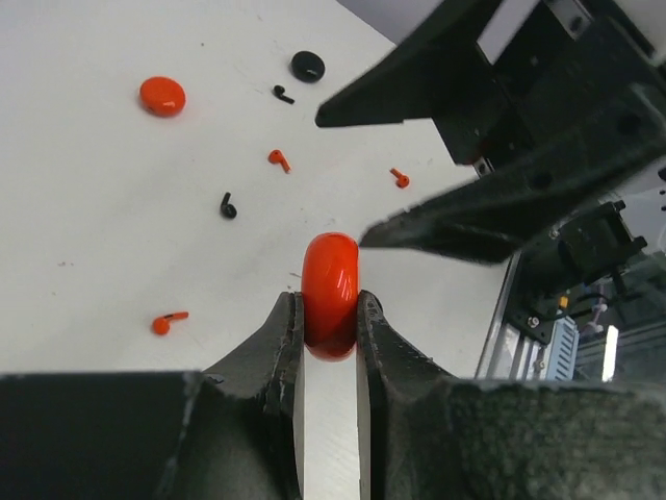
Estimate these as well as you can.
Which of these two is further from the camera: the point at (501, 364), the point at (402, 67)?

point at (501, 364)

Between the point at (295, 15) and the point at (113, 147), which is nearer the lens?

point at (113, 147)

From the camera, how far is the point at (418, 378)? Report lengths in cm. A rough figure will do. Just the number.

7

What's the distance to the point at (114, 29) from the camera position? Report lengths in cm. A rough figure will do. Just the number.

50

